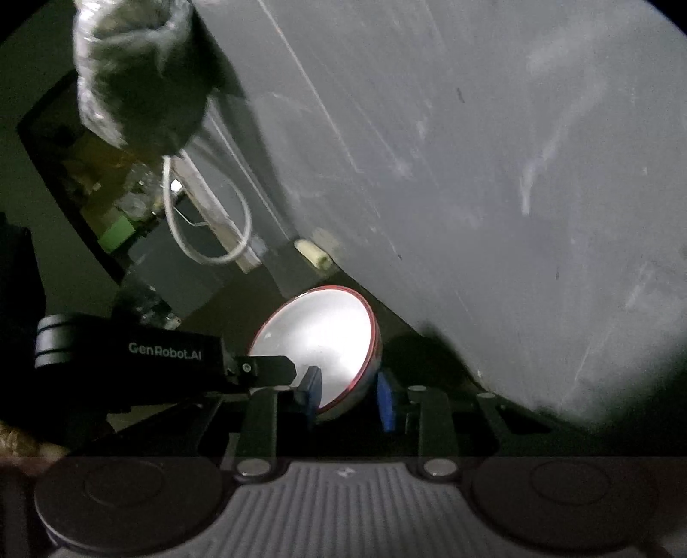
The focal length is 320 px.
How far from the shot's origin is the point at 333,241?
0.352m

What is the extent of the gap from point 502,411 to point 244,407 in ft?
0.242

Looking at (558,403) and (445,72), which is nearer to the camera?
(445,72)

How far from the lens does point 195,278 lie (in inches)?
42.87

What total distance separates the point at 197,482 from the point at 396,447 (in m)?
0.156

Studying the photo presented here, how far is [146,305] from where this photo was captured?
1.486 meters

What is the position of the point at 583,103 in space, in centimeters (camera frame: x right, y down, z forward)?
(4.9, -4.1, 4.3)

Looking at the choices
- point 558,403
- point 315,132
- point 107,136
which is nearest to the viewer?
point 558,403

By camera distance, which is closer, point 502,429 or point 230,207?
point 502,429

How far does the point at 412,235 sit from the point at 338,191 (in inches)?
3.33

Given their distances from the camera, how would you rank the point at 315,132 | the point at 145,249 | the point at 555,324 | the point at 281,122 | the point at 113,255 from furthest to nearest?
1. the point at 113,255
2. the point at 145,249
3. the point at 281,122
4. the point at 315,132
5. the point at 555,324

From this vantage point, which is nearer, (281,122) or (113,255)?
(281,122)

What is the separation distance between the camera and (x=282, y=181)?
38.0cm

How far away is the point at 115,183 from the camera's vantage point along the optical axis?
4.697 feet

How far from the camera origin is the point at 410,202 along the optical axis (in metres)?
0.147

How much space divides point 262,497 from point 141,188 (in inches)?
80.57

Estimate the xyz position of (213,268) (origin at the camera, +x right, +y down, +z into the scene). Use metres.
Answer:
(-0.507, -0.115, 1.101)

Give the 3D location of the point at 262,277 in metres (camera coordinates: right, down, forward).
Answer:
(-0.134, -0.034, 0.476)

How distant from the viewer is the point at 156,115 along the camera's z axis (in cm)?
28.1

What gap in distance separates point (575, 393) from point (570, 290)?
0.193 feet

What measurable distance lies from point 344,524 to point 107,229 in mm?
2127

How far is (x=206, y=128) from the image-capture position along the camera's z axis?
0.581m

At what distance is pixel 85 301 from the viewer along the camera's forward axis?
4.464 ft
